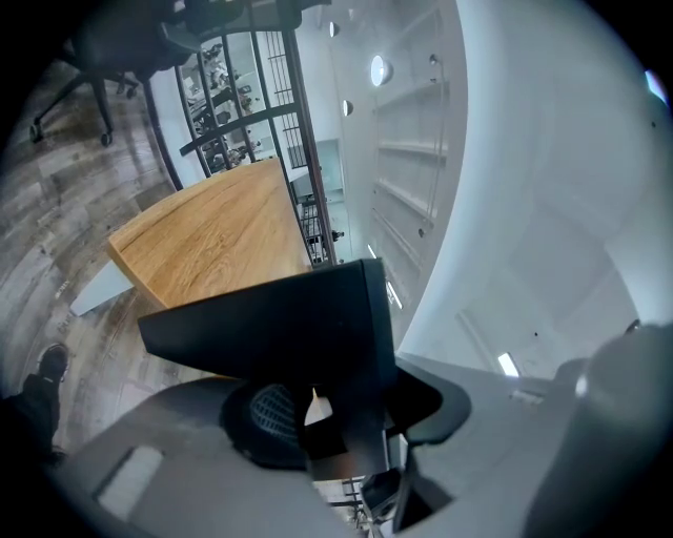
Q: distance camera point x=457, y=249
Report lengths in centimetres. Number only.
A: 165.4
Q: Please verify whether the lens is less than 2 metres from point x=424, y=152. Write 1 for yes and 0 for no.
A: 0
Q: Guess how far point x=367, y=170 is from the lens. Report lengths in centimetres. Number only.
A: 604.1
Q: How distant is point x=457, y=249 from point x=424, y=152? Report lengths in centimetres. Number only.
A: 315.6
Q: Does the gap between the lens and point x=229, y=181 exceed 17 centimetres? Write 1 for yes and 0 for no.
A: 1
